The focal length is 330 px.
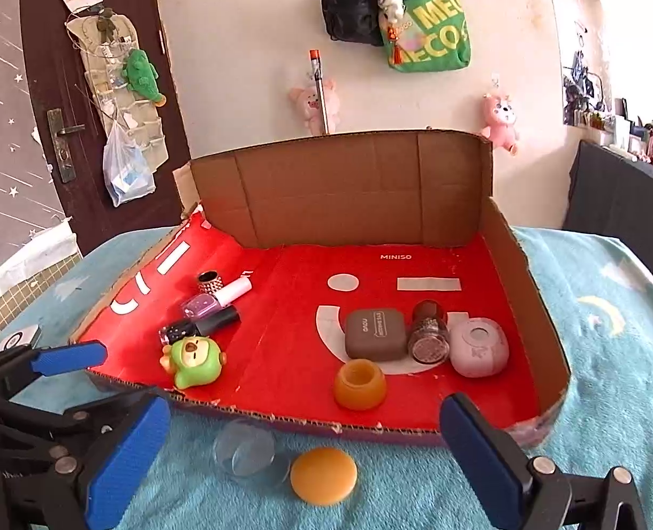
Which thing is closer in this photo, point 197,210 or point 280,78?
point 197,210

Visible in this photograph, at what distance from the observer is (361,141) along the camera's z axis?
0.337m

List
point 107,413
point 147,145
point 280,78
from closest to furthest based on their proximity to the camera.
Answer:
point 107,413
point 147,145
point 280,78

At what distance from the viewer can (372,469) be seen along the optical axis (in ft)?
0.550

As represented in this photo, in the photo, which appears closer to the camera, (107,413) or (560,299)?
(107,413)

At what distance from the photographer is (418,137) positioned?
1.046ft

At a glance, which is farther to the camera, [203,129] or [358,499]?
[203,129]

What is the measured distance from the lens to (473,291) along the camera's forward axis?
0.974ft

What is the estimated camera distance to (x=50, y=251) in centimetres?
68.6

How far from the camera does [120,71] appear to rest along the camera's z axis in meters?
0.915

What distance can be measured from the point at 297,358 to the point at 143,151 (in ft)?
4.028

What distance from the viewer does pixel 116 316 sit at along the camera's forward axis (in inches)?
10.54

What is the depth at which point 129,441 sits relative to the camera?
70 mm

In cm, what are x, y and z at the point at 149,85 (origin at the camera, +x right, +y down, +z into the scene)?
(-66.8, -73.0, 100.8)

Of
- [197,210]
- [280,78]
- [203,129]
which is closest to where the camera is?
[197,210]

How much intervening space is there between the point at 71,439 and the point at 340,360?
19.6 cm

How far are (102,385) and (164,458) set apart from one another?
0.324 ft

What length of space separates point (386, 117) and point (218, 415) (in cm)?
132.7

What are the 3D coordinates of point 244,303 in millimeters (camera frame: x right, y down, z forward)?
(-84, 39, 326)

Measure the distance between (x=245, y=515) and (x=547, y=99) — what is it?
63.07 inches

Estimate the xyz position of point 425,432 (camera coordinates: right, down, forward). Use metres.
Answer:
(0.051, 0.082, 0.143)

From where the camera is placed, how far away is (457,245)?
1.208ft

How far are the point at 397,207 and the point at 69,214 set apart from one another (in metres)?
1.009
